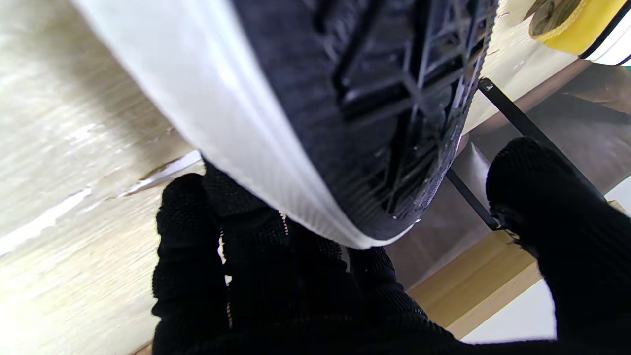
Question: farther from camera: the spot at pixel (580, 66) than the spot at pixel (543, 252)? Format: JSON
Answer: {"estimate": true}

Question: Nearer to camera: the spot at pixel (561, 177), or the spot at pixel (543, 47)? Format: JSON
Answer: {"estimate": "spot at pixel (561, 177)"}

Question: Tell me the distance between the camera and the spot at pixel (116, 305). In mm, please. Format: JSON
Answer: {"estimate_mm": 211}

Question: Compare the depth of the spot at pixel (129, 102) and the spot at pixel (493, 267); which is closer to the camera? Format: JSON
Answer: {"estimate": "spot at pixel (129, 102)"}

